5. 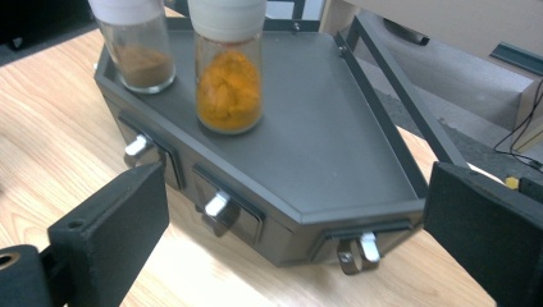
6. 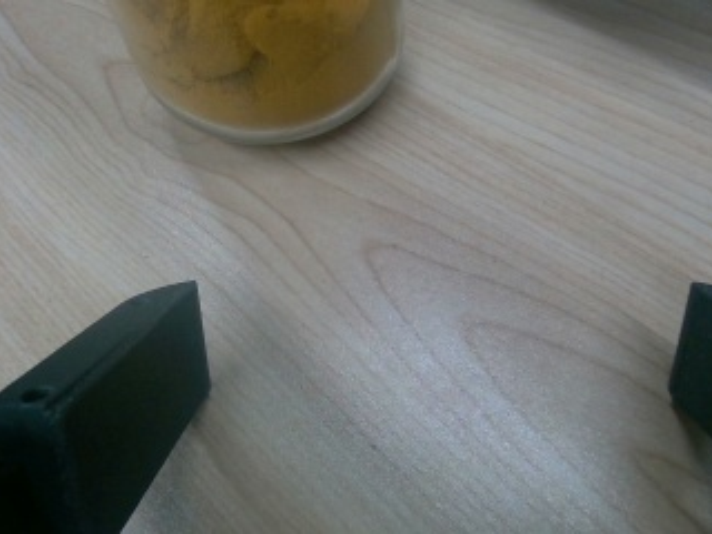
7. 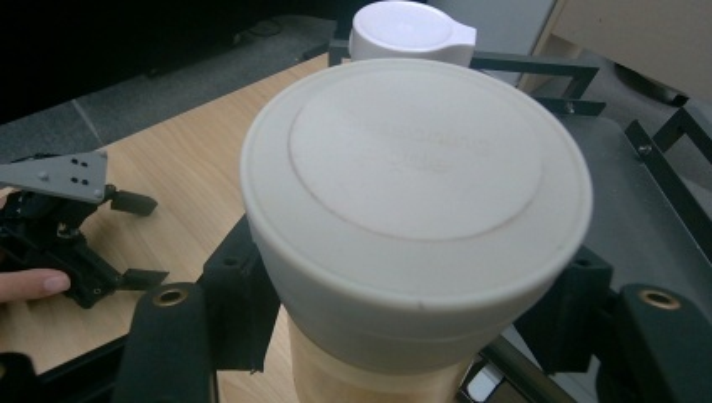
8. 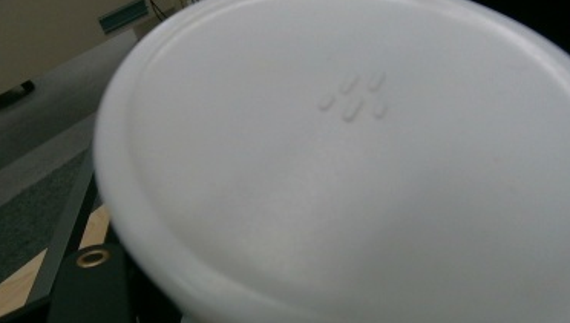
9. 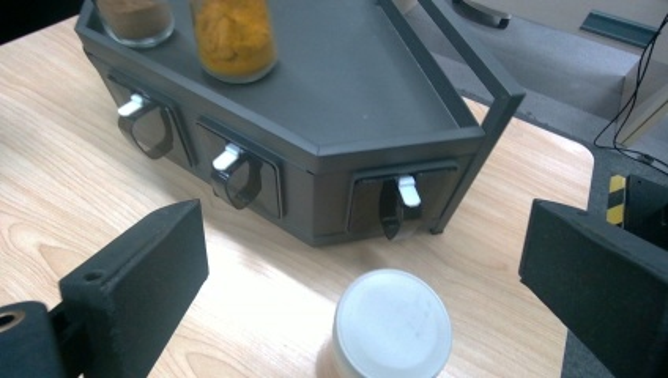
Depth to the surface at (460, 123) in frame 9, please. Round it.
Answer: 26 centimeters from the camera.
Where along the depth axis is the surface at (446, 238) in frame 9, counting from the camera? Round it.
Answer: I'd say 34 centimeters.
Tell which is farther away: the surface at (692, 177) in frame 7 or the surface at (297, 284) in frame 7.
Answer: I think the surface at (692, 177) in frame 7.
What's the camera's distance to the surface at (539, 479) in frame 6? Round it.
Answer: I'd estimate 9 centimeters.
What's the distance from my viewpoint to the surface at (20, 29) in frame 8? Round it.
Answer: About 113 centimeters.
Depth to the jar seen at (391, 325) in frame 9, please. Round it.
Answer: It's roughly 15 centimeters from the lens.
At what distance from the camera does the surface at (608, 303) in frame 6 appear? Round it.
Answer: Around 10 centimeters.
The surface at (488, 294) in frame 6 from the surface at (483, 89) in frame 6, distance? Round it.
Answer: Best guess: 6 centimeters.
